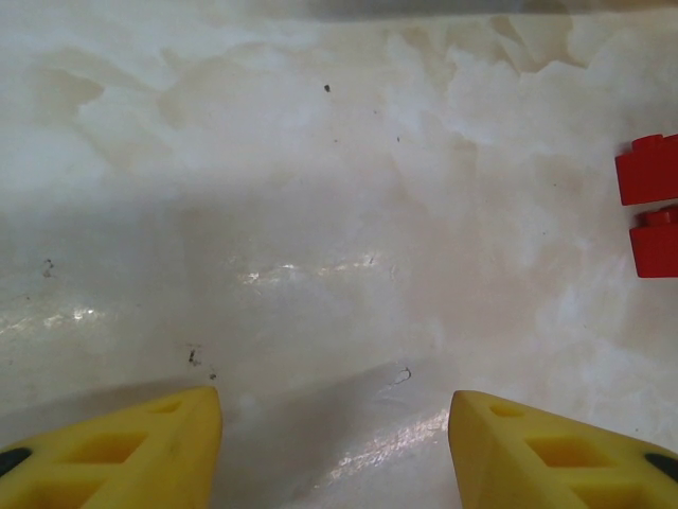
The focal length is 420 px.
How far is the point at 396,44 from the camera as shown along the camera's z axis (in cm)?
12.5

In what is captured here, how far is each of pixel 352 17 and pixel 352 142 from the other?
37mm

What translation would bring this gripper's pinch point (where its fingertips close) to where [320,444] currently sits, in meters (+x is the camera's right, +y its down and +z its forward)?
(-0.004, 0.015, 0.015)

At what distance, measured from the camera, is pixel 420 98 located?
12.7 centimetres

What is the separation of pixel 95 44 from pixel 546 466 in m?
0.123

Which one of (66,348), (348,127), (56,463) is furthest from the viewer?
(348,127)

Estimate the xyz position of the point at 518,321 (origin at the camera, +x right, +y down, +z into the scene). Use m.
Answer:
(0.061, 0.021, 0.136)

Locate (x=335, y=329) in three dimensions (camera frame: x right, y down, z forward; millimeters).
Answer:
(1, 19, 113)

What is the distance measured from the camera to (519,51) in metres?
0.143

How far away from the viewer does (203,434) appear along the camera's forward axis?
3.27 inches

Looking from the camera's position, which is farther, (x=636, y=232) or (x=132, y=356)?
(x=636, y=232)

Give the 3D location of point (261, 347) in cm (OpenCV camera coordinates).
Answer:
(-1.8, 2.2, 10.5)

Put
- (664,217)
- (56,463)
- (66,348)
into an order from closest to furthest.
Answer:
1. (56,463)
2. (66,348)
3. (664,217)

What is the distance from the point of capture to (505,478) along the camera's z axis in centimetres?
6.6

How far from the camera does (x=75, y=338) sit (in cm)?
9.0

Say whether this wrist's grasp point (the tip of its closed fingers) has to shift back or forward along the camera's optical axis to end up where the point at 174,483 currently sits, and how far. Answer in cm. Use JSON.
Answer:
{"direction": "back", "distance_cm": 2.5}

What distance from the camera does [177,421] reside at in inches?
2.91

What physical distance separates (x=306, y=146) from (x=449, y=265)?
0.056m

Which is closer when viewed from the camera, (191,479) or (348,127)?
(191,479)

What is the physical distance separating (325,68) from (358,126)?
0.060 feet

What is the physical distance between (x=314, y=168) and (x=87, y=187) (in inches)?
2.15

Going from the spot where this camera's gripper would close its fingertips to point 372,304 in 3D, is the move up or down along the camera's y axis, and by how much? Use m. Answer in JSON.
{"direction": "up", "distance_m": 0.021}

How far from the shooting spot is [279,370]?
0.106 m

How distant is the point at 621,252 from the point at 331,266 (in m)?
0.118

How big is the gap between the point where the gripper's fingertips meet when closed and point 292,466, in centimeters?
2.5

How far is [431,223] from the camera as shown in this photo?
12.6 cm

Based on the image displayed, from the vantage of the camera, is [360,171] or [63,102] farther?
[360,171]
